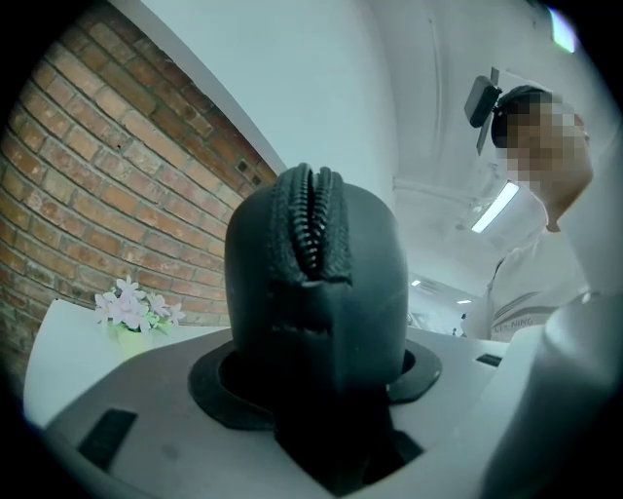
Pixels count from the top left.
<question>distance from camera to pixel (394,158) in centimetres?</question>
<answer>161.3 centimeters.</answer>
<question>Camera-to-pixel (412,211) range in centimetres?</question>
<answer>265.3 centimeters.</answer>
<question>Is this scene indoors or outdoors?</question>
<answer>Indoors</answer>
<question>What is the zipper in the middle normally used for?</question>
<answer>Fastening or opening something</answer>
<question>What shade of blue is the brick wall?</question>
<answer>It's reddish-brown, not blue.</answer>
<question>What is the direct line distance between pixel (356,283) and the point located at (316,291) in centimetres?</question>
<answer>1.9 centimeters.</answer>
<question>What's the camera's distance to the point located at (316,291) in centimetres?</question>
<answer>6.4 centimeters.</answer>
